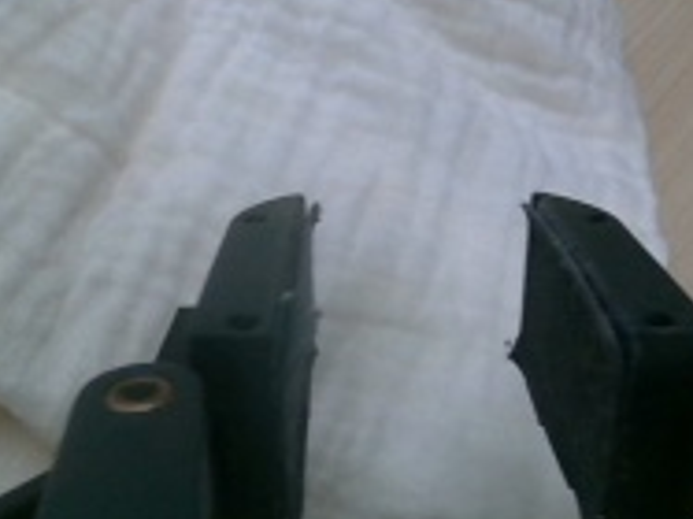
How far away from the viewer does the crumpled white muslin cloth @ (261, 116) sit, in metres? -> roughly 0.149 m
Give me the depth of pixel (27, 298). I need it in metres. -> roughly 0.113 m
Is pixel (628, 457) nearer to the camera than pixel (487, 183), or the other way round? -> pixel (628, 457)
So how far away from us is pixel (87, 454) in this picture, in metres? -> roughly 0.063 m
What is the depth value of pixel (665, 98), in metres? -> roughly 0.192 m
